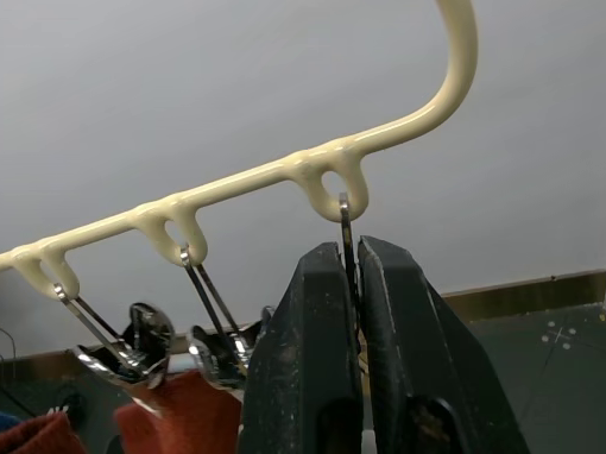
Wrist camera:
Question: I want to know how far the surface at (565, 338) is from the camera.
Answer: 38.9 inches

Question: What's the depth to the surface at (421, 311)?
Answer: 2.9 inches

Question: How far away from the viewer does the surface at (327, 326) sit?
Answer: 2.8 inches

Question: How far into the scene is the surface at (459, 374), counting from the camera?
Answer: 2.5 inches

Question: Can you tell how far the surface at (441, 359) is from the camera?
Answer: 2.6 inches

